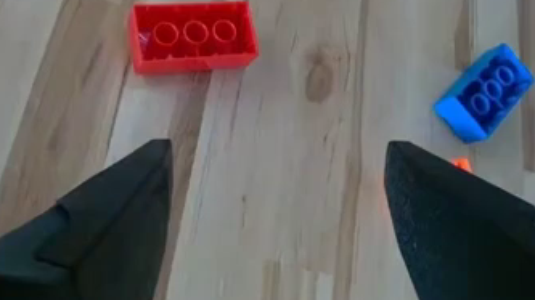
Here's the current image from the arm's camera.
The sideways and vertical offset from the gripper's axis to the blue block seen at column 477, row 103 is 6 inches right and 3 inches down.
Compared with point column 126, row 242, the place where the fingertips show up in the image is higher.
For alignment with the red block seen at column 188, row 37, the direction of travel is left.
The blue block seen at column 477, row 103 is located 10 inches from the end effector's fingertips.
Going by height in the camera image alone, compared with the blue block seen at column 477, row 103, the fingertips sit lower.
